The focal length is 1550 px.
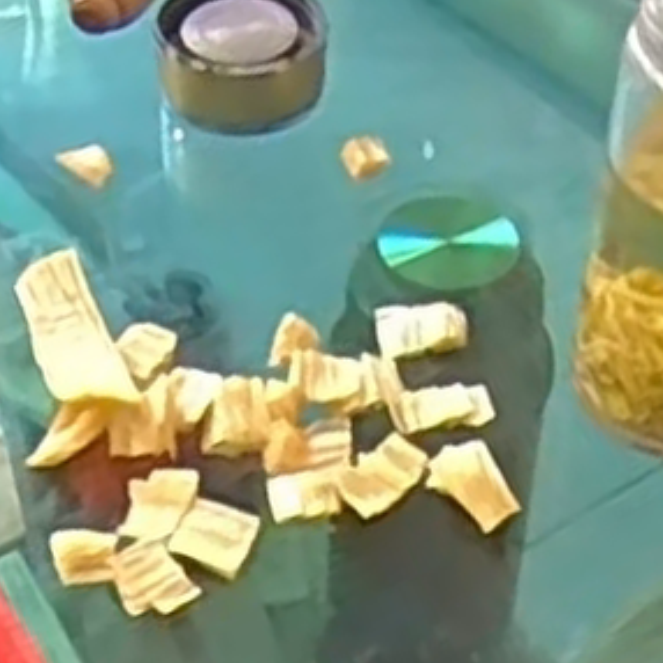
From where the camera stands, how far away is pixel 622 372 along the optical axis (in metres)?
0.48

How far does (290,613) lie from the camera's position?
0.75 metres

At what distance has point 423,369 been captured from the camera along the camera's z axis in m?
0.54

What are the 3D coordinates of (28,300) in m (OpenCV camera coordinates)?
(-0.108, -0.011, 0.550)

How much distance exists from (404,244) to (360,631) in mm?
245

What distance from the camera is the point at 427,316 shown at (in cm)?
54.4

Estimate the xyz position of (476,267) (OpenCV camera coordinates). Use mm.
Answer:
(53, -23, 577)

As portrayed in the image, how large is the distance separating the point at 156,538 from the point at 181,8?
252mm

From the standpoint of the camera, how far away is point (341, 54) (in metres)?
0.88

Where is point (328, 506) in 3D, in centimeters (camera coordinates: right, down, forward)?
(-0.1, 5.5, 48.2)

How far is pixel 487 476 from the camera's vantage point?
478 mm

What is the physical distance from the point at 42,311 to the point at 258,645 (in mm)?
262

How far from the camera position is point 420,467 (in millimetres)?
491

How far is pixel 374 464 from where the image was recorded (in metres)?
0.49

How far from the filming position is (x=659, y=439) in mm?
496
